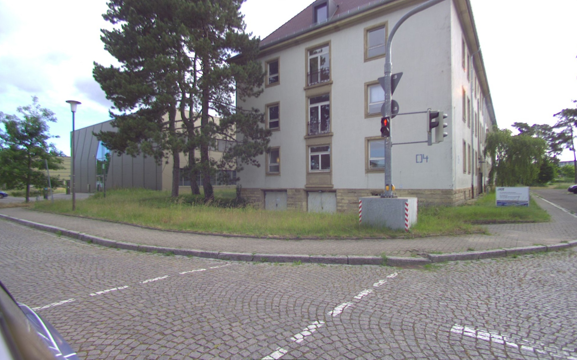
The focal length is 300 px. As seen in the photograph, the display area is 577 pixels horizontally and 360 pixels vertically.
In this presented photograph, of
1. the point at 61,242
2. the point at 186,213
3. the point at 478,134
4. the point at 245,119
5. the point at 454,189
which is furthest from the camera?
the point at 478,134

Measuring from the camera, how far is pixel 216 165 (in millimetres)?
18765

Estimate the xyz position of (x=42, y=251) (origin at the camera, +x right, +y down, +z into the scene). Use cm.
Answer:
(-587, 165, 706)

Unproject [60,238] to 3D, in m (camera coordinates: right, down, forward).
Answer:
(-7.07, 1.77, 9.21)

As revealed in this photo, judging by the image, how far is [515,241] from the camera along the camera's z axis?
7.57 metres

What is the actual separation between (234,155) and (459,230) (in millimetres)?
12816

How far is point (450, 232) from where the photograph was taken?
843cm

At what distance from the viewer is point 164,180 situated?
33.4 m

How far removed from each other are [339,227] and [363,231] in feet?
2.32

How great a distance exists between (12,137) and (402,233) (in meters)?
26.4

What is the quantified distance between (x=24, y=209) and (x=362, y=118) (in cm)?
2183

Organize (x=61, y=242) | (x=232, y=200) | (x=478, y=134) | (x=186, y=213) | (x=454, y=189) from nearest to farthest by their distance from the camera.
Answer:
(x=61, y=242), (x=186, y=213), (x=454, y=189), (x=232, y=200), (x=478, y=134)

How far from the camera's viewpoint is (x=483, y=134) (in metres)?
34.6

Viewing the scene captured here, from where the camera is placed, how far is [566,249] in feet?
24.0

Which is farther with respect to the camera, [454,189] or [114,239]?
[454,189]

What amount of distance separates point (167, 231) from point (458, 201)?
52.2 ft

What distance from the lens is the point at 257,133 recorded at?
20319 mm

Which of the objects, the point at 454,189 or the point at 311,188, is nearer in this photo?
the point at 454,189

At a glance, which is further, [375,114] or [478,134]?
[478,134]

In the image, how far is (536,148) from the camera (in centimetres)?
2891

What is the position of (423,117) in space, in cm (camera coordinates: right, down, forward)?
(771, -346, 1722)

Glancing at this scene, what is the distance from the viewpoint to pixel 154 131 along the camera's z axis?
56.4 ft

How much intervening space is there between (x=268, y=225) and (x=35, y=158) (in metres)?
21.9
